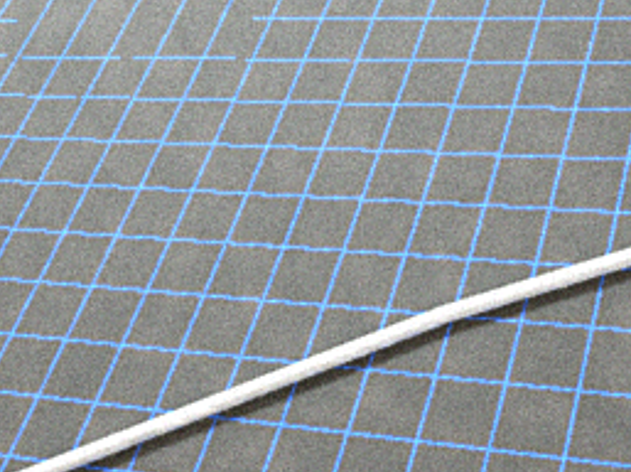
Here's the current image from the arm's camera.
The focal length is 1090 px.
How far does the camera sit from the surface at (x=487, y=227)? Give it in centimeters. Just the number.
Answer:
22.9
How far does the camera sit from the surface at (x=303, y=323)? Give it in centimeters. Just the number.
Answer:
22.9
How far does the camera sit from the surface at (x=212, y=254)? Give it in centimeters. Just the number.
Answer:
25.0
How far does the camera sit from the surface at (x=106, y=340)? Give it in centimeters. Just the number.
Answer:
24.4
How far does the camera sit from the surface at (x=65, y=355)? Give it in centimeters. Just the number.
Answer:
24.5
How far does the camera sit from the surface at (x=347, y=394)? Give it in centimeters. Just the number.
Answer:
21.4
